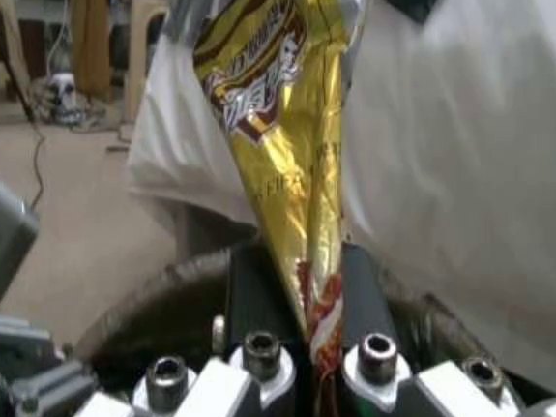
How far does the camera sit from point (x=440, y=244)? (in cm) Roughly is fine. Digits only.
34
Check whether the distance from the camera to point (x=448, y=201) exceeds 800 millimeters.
no
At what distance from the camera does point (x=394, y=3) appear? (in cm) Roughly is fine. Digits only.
35
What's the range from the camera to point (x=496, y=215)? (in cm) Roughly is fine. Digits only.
30
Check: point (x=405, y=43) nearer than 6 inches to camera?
no
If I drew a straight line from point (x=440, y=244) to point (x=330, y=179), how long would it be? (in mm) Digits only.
255
